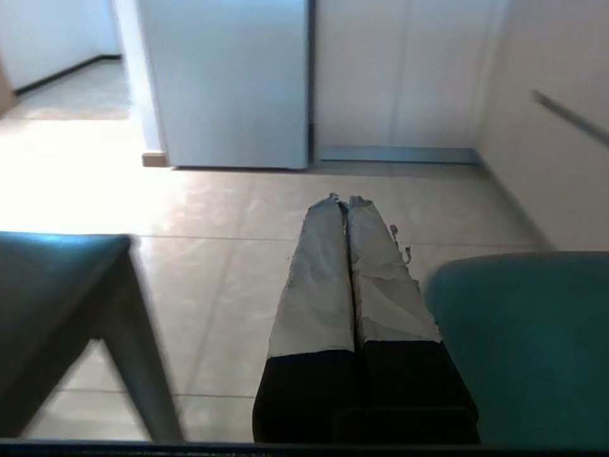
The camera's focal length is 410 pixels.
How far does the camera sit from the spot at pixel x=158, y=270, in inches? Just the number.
47.2
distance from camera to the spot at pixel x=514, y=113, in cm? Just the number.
123.9
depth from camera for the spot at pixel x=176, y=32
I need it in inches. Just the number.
58.5
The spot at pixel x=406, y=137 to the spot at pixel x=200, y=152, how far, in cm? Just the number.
89.9
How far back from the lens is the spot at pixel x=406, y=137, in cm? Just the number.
182.6
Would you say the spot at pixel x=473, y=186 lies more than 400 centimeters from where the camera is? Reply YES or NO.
NO
